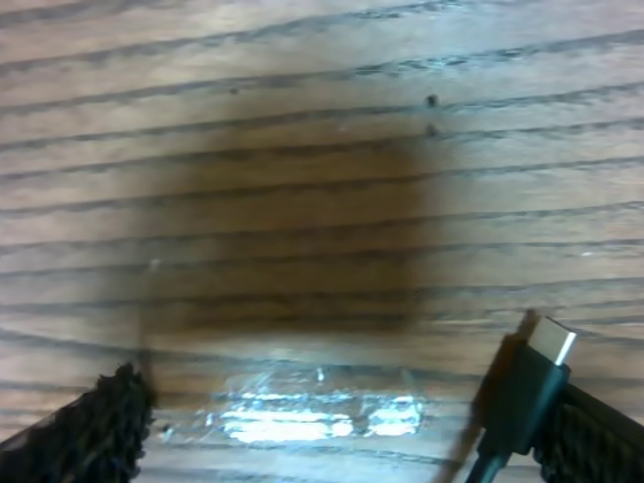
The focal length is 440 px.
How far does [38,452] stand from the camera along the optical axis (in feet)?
0.21

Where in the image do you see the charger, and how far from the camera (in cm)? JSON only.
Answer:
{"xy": [525, 395], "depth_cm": 9.0}

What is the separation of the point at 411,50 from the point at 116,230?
73 millimetres

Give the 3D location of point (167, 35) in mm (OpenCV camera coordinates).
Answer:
(-31, -41, 89)

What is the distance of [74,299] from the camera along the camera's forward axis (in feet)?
0.33

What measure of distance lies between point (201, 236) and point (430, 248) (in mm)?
49

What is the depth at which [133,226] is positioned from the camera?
9.7 cm

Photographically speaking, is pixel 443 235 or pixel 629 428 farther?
pixel 443 235

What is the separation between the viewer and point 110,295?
0.10m

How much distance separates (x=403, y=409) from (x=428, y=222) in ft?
0.14

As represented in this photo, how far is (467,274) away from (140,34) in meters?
0.08

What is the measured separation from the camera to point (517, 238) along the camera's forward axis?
0.09 meters

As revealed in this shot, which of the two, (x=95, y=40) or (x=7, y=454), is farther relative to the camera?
(x=95, y=40)

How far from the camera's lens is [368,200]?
0.09 m

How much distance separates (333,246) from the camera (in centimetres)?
9.4

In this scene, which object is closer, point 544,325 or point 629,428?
point 629,428

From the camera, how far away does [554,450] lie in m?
0.09

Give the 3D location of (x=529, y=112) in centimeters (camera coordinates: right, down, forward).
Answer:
(4.2, -2.6, 8.5)
